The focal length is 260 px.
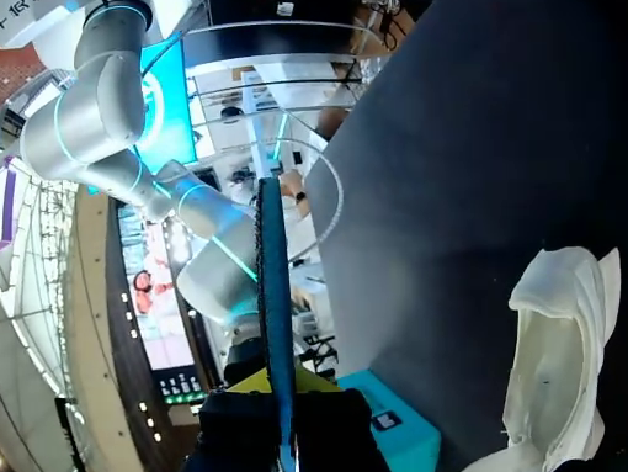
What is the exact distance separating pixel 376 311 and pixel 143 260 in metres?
6.562

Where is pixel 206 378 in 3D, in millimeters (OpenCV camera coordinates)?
(-2882, 3844, 5856)

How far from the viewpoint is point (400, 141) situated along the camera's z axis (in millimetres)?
385

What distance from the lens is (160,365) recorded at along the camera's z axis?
17.961ft

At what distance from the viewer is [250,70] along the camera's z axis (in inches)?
82.71

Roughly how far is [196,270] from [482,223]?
0.372 m

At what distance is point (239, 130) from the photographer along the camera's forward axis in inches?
160.86

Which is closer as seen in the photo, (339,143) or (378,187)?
(378,187)

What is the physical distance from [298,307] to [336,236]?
2.743m

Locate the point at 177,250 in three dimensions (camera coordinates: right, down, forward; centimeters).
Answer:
(-332.4, 30.6, 577.8)

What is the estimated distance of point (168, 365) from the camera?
5.540 m

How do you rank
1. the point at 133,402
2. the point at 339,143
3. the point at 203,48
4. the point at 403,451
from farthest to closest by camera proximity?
the point at 133,402
the point at 203,48
the point at 339,143
the point at 403,451

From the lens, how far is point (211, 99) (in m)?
3.044

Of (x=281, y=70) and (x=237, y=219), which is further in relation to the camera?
(x=281, y=70)

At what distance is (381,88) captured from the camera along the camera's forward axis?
388mm

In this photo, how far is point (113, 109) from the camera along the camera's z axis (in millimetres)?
205

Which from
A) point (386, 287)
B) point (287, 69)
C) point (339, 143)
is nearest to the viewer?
point (386, 287)

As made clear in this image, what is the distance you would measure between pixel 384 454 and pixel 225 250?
0.436 metres

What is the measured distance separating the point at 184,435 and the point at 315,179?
7.683m

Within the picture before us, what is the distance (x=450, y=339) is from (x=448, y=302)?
5.9 centimetres

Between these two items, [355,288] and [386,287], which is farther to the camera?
[355,288]

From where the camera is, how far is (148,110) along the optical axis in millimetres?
1032

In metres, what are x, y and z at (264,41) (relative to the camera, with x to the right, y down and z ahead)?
(-0.291, -1.341, 1.390)
